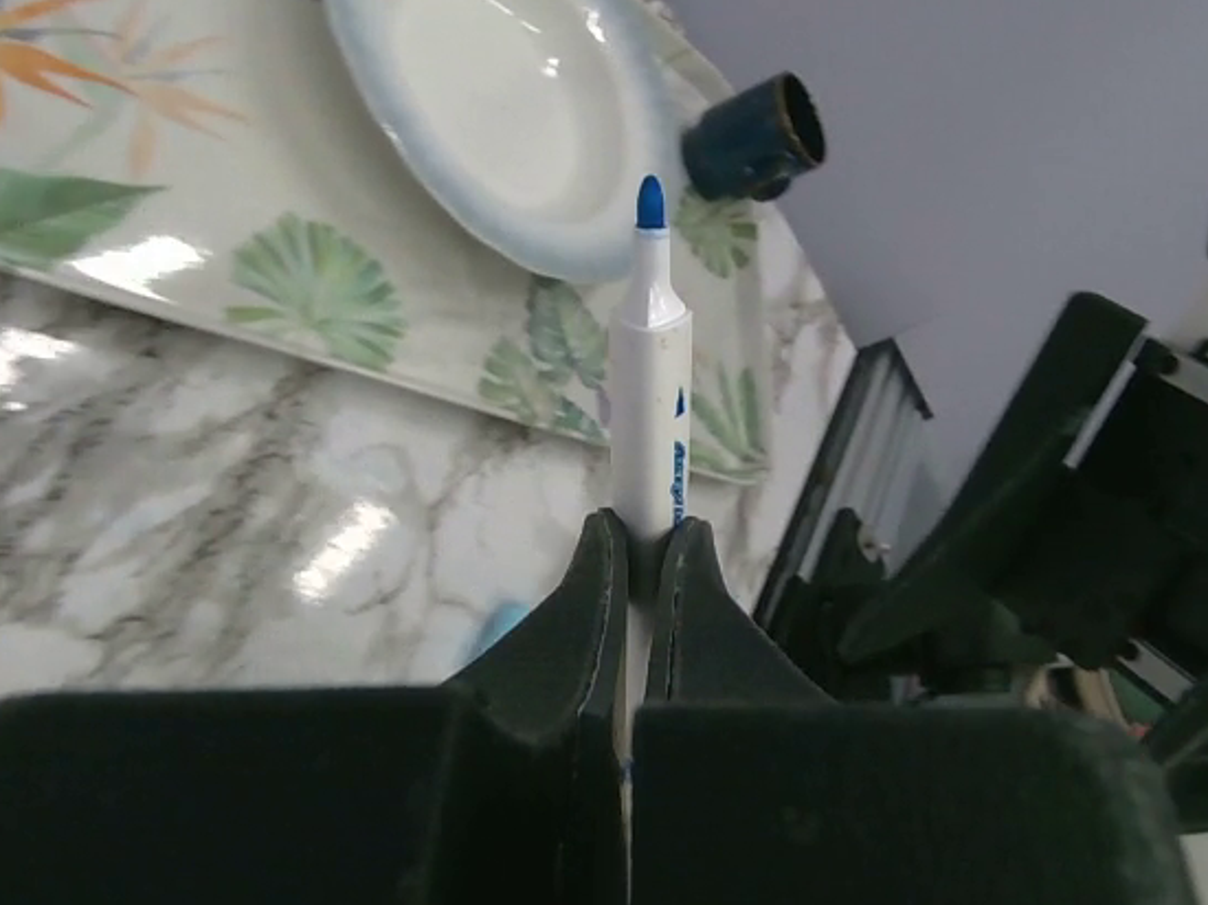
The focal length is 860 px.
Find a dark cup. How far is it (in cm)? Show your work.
Position in the image: (758, 139)
Opposite edges: (689, 179), (815, 116)
Size in the image = √((815 - 689)² + (179 - 116)²) = 141 px
True size ≈ 9.4 cm
Distance = focal length × true size / size in the image = 860 × 9.4 / 141 = 57.3 cm
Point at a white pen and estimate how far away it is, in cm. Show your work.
Position in the image: (651, 330)
Opposite edges: (611, 467), (686, 467)
Size in the image = 686 - 611 = 75 px
True size ≈ 1.1 cm
Distance = focal length × true size / size in the image = 860 × 1.1 / 75 = 12.6 cm
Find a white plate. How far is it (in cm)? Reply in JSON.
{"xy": [499, 58], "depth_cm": 42.4}
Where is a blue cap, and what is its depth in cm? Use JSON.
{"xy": [651, 190], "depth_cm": 12.0}
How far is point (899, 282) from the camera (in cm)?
75.4
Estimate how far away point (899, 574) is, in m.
0.228
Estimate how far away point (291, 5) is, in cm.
34.9
